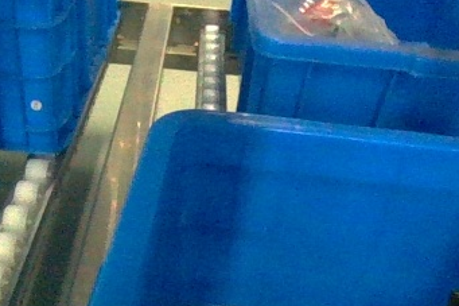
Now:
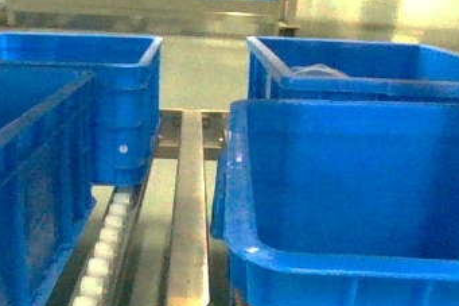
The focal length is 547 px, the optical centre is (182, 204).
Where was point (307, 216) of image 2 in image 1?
[264, 272]
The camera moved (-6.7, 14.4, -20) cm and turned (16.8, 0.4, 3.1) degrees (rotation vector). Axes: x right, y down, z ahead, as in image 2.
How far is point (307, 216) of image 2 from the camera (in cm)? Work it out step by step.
Match in image 1: (264, 272)
Lens distortion: small
With the camera's turn undone = (264, 272) rotated by (-16.8, -0.4, -3.1) degrees = (275, 441)
Parallax in y = 441 − 216 = 225 px
Pixels from centre = 441 − 204 = 237 px
Depth = (focal length × move down − pixels from centre × move ahead) ÷ parallax = (547 × 14.4 − 237 × (-20)) ÷ 225 = (7876.8 − (-4740)) ÷ 225 = 12616.8 ÷ 225 = 56.1 cm
